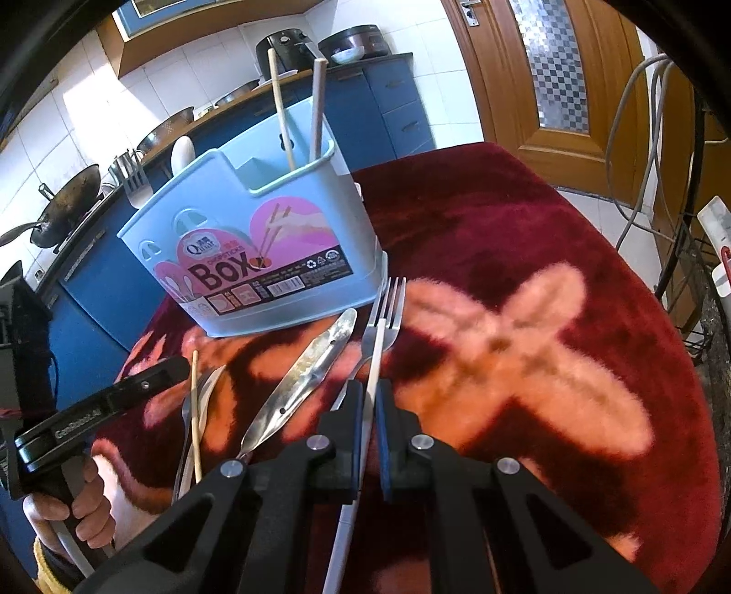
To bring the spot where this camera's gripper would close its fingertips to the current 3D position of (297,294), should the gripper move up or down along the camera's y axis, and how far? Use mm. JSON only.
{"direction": "up", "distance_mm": 52}

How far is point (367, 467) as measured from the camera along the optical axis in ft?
0.383

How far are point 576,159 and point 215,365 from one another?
1534mm

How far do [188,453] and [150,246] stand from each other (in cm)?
15.8

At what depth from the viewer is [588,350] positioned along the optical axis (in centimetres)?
11.4

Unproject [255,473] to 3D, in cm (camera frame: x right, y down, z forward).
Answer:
(-3.1, 4.4, 6.5)

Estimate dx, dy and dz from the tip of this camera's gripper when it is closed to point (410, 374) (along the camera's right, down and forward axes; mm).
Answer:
(23, -5, 18)

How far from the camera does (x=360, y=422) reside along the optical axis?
0.297 ft

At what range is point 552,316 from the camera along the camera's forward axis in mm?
140

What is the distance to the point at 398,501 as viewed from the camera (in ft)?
0.210

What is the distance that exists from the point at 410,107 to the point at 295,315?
139.0cm

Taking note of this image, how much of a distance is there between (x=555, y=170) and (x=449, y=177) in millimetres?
1246

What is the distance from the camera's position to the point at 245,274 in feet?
0.595

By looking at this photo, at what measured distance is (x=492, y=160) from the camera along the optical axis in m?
0.297

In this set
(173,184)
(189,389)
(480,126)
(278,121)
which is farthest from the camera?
(480,126)

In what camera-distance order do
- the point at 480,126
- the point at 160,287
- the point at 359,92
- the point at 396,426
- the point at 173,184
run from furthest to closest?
1. the point at 480,126
2. the point at 359,92
3. the point at 160,287
4. the point at 173,184
5. the point at 396,426

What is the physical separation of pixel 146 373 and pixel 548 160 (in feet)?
5.170

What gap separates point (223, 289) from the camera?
0.192m

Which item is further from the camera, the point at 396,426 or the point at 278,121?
the point at 278,121

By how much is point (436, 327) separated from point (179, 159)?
23.7cm

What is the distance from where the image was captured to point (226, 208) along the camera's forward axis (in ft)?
0.467

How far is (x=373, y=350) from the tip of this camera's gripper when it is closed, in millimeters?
29

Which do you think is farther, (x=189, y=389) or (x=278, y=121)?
(x=189, y=389)

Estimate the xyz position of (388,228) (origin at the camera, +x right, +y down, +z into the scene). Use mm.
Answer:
(20, -85, 260)

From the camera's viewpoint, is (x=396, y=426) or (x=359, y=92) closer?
(x=396, y=426)

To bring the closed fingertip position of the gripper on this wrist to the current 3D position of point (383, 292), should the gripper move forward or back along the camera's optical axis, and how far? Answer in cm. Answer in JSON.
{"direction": "forward", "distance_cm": 6.4}

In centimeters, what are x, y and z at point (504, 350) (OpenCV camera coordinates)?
(7.3, 1.8, 13.6)
